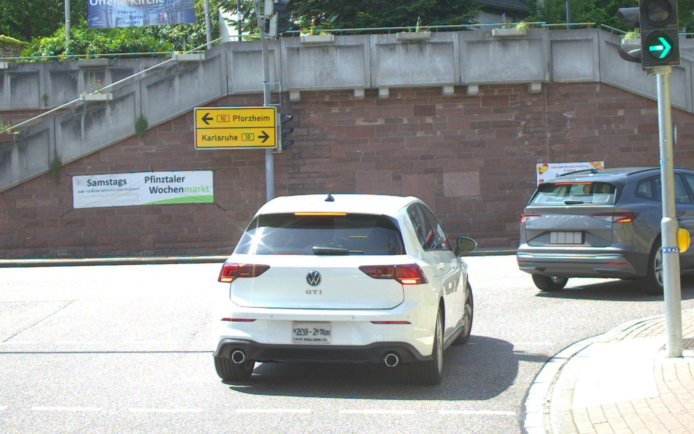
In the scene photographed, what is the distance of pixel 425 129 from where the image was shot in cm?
3513

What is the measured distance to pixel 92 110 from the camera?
3493 centimetres

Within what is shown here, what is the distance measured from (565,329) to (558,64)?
20488 mm

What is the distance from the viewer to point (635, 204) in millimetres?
17490

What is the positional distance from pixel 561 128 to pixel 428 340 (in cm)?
2572

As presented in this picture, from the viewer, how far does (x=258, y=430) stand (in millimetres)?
9029

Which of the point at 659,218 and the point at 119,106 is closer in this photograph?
the point at 659,218

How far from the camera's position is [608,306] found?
16.9 metres

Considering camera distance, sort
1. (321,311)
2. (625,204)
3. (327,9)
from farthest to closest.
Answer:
(327,9) > (625,204) > (321,311)

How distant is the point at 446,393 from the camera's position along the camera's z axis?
34.6 feet

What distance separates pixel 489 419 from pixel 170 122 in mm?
26162

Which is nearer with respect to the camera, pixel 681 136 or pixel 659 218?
pixel 659 218

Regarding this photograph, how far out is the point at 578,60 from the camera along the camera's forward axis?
35.0 meters

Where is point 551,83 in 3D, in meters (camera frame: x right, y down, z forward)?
(5.05, -3.27, 34.66)

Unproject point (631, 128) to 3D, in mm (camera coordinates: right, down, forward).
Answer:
(7122, -2209, 35245)

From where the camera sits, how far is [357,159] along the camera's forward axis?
1379 inches

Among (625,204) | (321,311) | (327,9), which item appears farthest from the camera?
(327,9)

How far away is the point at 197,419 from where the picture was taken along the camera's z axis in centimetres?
931

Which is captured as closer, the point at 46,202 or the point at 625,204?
the point at 625,204

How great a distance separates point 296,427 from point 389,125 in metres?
26.4

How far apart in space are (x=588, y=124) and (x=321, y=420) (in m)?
26.8

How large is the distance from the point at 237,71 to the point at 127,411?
25.4m

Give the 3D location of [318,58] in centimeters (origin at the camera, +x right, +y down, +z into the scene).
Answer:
(-70, -387, 3443)
